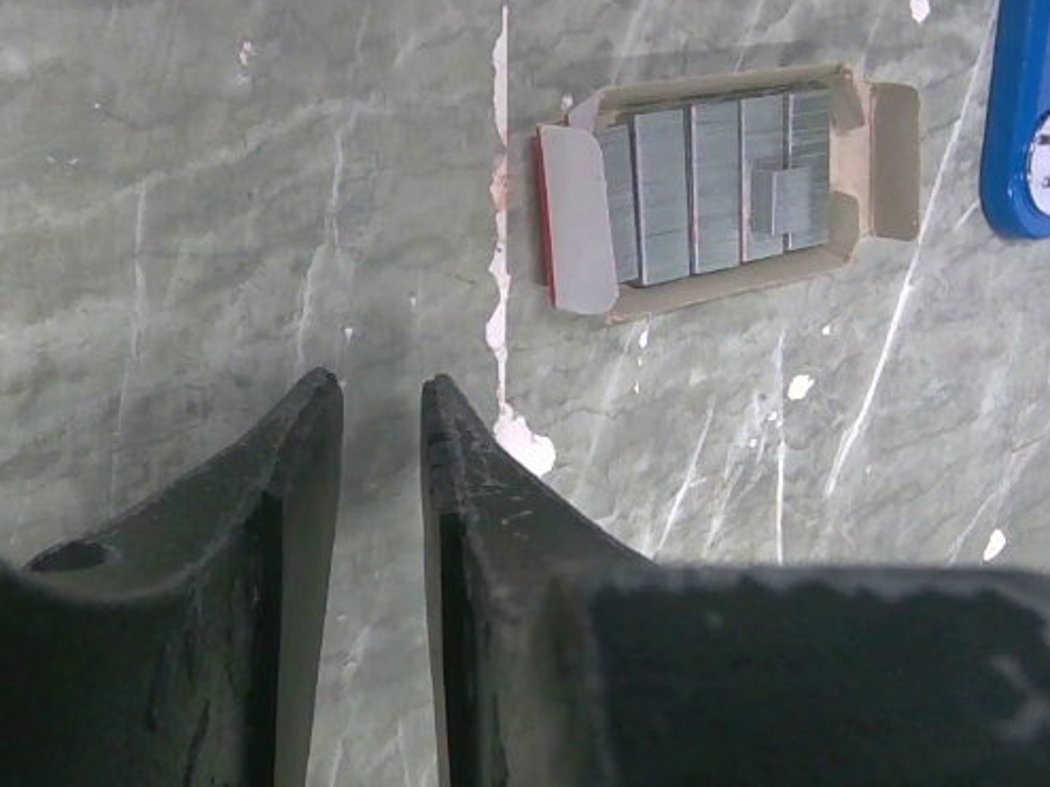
**How far should the jaws open to grab the box (cm)?**
4.6 cm

